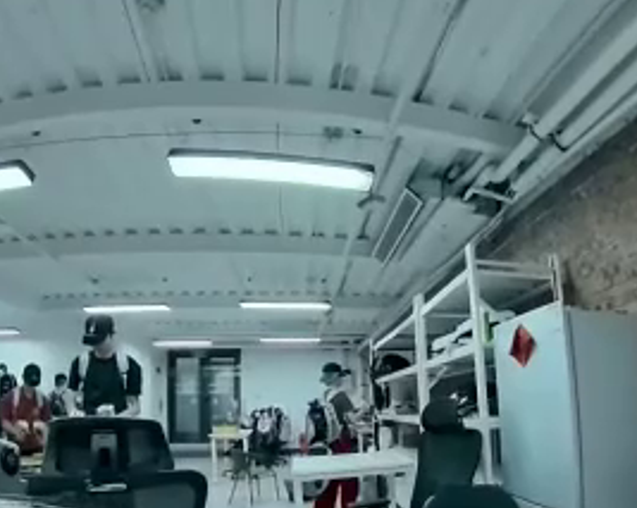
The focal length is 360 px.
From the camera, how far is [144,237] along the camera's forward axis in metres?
3.756

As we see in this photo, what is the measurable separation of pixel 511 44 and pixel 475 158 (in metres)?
0.933

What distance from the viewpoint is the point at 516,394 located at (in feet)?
4.356

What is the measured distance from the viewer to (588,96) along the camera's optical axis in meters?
1.491

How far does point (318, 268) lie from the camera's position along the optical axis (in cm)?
433.6

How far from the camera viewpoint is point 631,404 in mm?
1017

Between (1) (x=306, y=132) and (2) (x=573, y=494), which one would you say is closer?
(2) (x=573, y=494)

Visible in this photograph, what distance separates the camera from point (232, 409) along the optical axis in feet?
15.312

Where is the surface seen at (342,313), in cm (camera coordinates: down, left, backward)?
(74.1, -28.7, -454.4)

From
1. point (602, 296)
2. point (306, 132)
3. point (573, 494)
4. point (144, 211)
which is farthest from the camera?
point (144, 211)

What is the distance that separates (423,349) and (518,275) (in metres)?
0.976

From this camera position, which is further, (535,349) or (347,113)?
(347,113)

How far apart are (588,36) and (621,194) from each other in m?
0.851

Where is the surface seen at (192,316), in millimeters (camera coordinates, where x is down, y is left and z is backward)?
(759, 1688, -4808)

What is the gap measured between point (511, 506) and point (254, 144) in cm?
261.1

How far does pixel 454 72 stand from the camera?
1914 millimetres

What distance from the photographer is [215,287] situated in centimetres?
490.1

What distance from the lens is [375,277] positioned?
4.285m

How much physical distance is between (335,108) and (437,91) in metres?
0.607

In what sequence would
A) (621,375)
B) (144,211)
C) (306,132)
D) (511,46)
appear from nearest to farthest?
(621,375) → (511,46) → (306,132) → (144,211)

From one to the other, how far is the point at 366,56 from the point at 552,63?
1008 mm

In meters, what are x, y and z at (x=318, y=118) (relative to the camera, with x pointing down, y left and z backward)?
(-0.755, 0.017, -2.065)

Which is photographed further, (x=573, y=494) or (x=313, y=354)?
(x=313, y=354)
